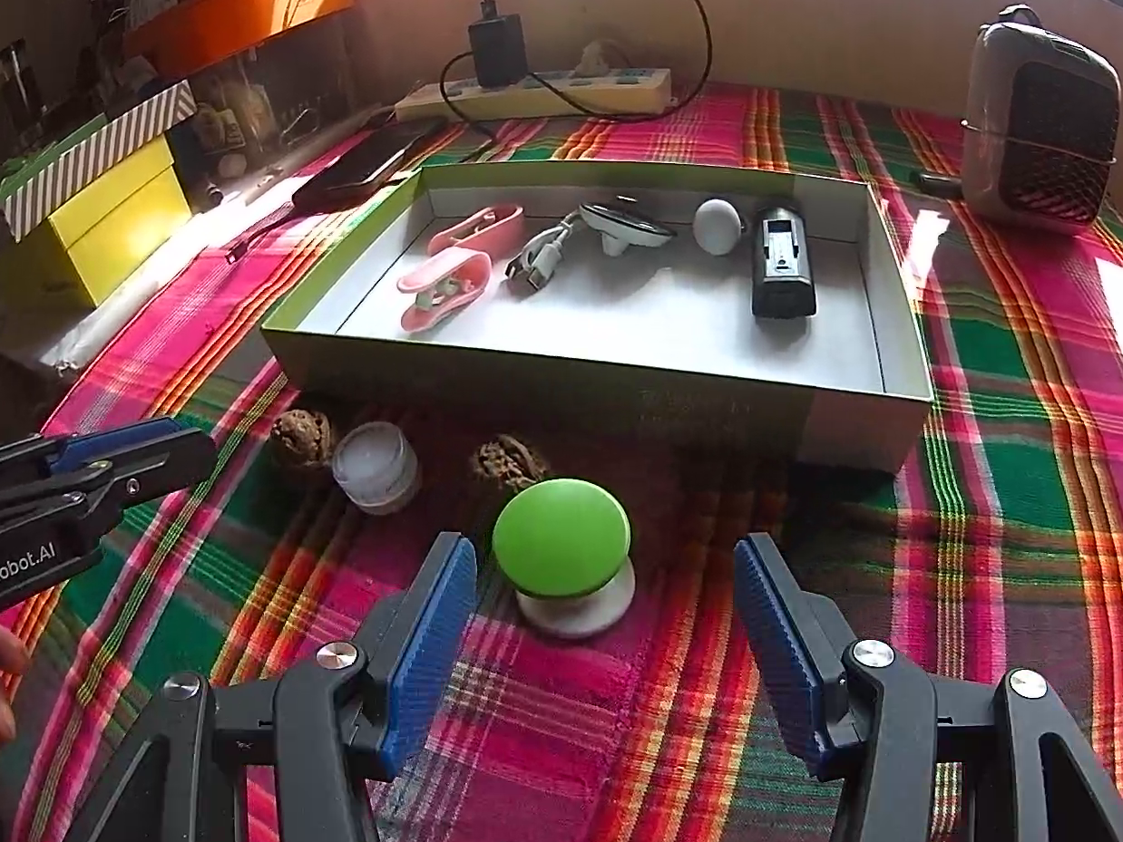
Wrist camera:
The true width of the green lid is 33 millimeters.
Of the pair the green lid and the white ball seen at (x=716, y=224), the one farther out is the white ball.
